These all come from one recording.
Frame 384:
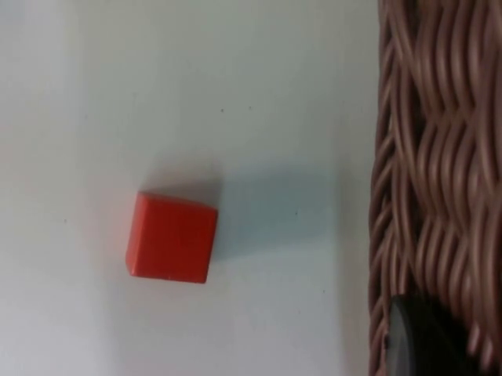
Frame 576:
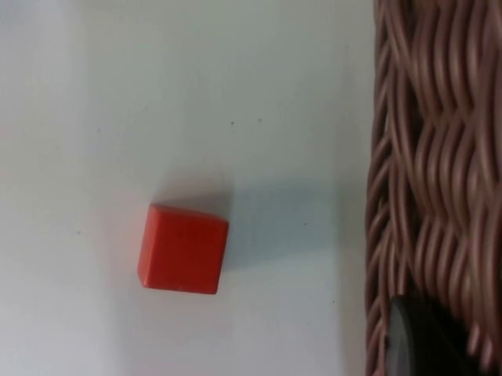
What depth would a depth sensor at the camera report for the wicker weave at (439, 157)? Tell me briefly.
Somewhere near 5 inches.
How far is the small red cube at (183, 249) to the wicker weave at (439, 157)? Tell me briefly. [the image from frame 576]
Roughly 4 inches in a straight line.
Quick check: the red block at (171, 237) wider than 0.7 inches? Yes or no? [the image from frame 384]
Yes
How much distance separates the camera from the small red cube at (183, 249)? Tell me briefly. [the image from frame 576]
Estimated at 7 inches.
